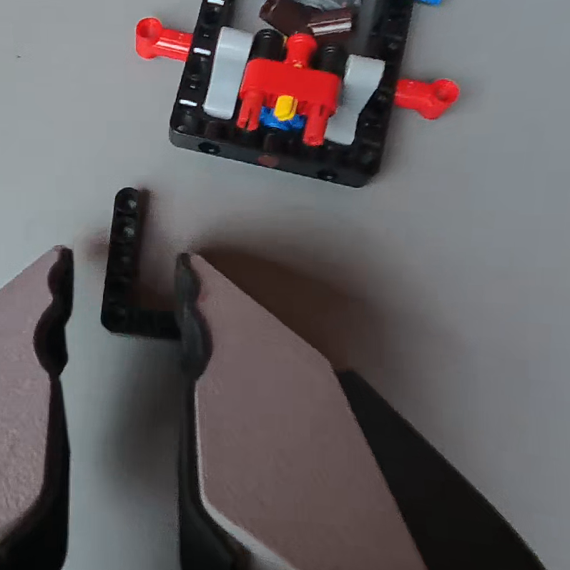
Query: What depth would a depth sensor at the camera report for the point at x=96, y=523? (in mm) Reply in plain English.
Result: The point at x=96, y=523 sits about 138 mm away.
Query: What depth would a depth sensor at the camera report for the point at x=553, y=217? (in mm) Reply in plain English.
Result: The point at x=553, y=217 sits about 183 mm away.
Query: What depth would a depth sensor at the camera report for the point at x=55, y=155? (in mm) Reply in plain English.
Result: The point at x=55, y=155 sits about 154 mm away.
Query: What depth would a depth sensor at the camera report for the point at x=97, y=198? (in mm) Reply in plain English.
Result: The point at x=97, y=198 sits about 155 mm away.
